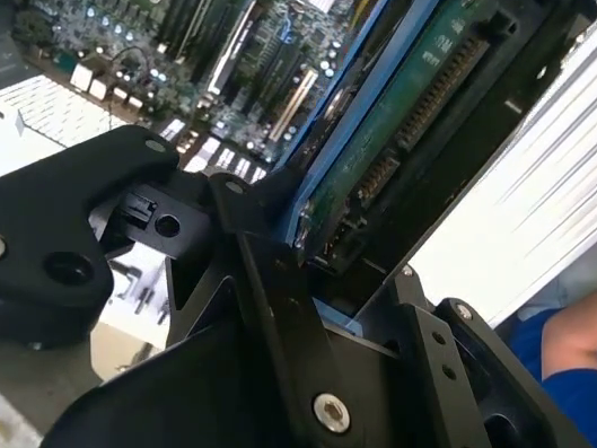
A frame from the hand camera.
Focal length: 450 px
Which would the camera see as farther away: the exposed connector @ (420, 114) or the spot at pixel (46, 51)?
the spot at pixel (46, 51)
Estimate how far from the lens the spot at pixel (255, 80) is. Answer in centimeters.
46.4 centimeters
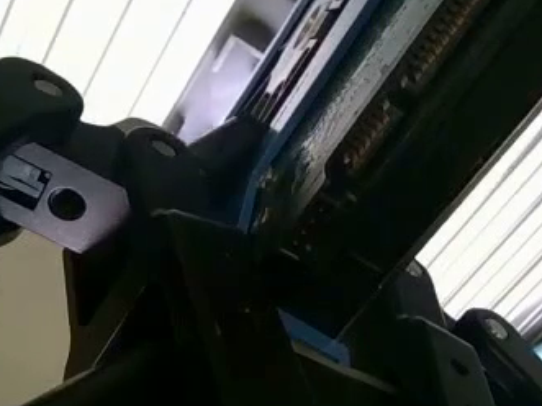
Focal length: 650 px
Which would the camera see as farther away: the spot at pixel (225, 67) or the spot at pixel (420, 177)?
the spot at pixel (225, 67)
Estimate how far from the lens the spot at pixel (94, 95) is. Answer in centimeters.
53.2 centimeters
